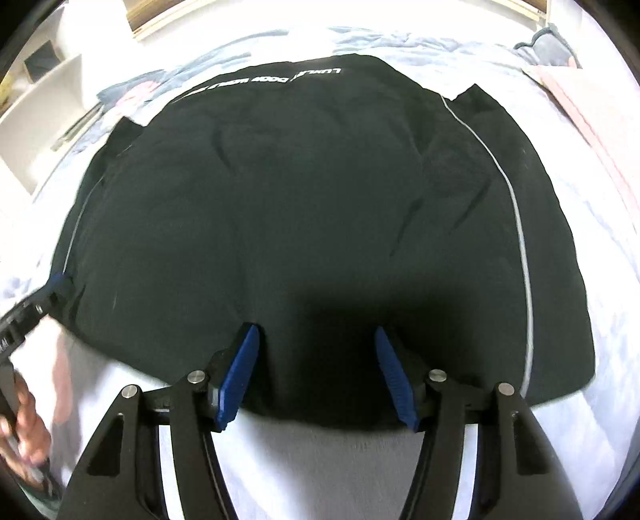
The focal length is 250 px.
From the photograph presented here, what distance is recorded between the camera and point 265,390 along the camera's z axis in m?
0.106

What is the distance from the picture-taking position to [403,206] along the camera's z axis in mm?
121

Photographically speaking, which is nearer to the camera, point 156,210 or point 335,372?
point 335,372

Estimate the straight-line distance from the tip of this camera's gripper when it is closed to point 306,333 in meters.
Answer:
0.021

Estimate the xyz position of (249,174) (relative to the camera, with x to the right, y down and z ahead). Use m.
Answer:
(-0.042, -0.055, 0.137)

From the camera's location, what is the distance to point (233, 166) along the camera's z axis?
141 mm

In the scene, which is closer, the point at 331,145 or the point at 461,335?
the point at 461,335

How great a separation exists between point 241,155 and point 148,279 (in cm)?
9.9

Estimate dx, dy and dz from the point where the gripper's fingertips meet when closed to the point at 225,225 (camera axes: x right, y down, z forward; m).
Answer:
(-0.053, -0.059, 0.000)

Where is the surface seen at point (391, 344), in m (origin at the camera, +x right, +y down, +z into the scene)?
(0.029, 0.030, 0.090)

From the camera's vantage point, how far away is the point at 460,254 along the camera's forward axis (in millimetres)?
111

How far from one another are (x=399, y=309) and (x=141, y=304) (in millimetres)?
146

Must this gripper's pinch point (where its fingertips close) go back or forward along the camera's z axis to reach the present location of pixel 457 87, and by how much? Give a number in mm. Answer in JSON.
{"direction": "forward", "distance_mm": 169}

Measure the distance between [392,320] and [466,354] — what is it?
0.042m

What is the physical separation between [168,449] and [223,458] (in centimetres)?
4.2

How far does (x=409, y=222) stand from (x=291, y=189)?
6.6 centimetres

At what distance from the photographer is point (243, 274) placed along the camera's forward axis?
0.121 meters

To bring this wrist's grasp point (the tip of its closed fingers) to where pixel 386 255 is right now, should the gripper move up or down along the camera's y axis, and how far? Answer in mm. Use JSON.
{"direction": "up", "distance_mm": 42}

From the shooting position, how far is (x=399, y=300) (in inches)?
4.28

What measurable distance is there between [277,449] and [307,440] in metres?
0.021

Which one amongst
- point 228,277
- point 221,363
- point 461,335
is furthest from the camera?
point 228,277

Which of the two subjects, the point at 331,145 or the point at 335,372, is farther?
the point at 331,145

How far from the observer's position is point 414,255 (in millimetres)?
114

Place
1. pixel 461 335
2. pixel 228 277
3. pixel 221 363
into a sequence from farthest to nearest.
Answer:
pixel 228 277
pixel 461 335
pixel 221 363

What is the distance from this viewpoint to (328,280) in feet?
0.376

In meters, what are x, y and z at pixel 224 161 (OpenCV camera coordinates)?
(-0.061, -0.069, 0.143)

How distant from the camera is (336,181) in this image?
129 millimetres
